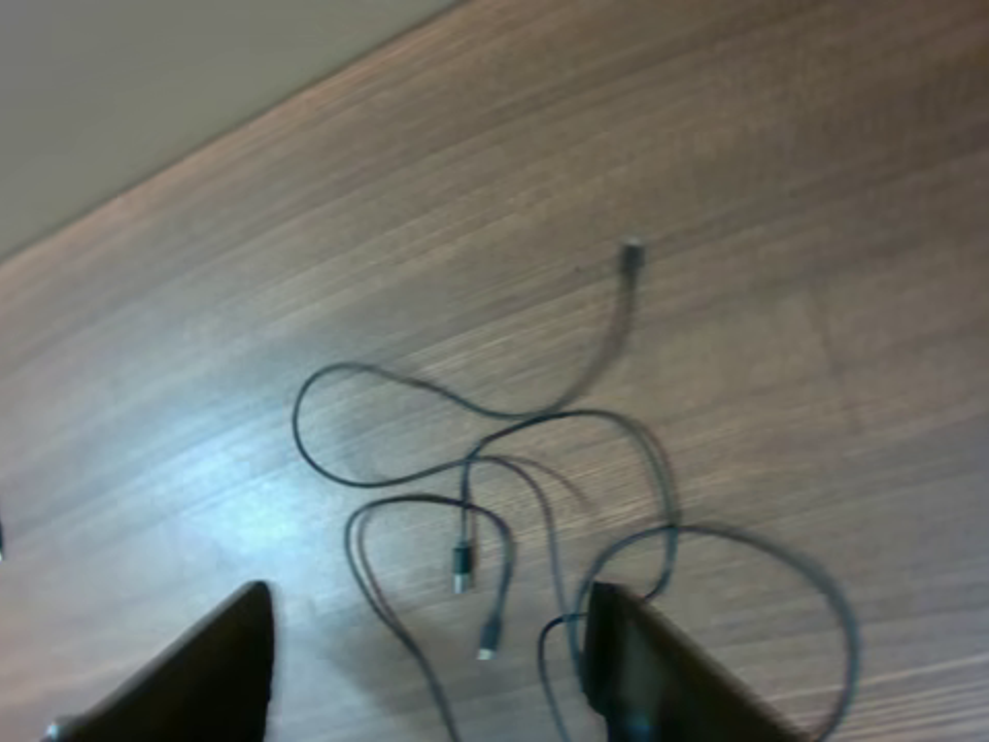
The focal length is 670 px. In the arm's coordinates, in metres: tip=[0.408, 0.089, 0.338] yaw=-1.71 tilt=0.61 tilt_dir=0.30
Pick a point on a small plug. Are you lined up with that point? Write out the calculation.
Small plug: at (462, 555)
Going straight down, the gripper lands at: (599, 488)
Offset right in the picture ≈ -0.090 m
Offset up in the picture ≈ -0.046 m
Picture right, in the arm's axes = (cos(yaw), sin(yaw)) = (cos(-1.71), sin(-1.71)) = (-0.139, -0.990)
Picture up, in the arm's axes = (-sin(yaw), cos(yaw)) = (0.990, -0.139)
Move = offset right × picture right + offset up × picture up = -0.090 × (-0.139, -0.990) + (-0.046) × (0.990, -0.139) = (-0.033, 0.095) m
Goal = tip + move = (0.408, 0.089) + (-0.033, 0.095) = (0.375, 0.184) m
Length of the move = √((-0.033)² + 0.095²) = 0.101 m
Lined up (within 0.02 m)? 0.101 ≥ 0.02, so no
